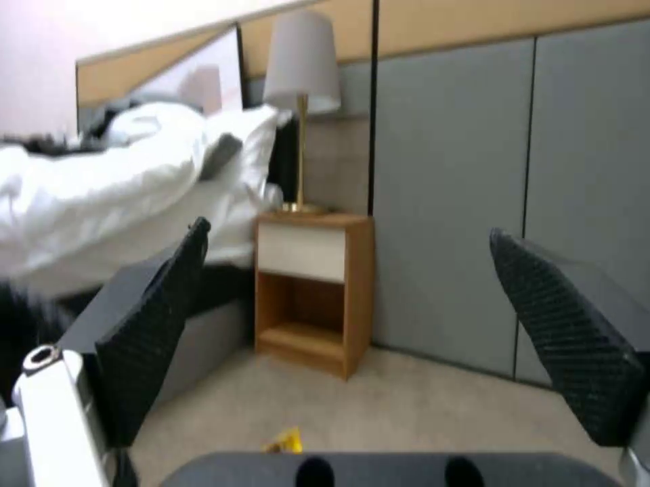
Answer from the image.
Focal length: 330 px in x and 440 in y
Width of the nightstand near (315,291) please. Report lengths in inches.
18.4 inches, roughly.

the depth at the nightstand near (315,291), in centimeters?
That's 145.3 centimeters.

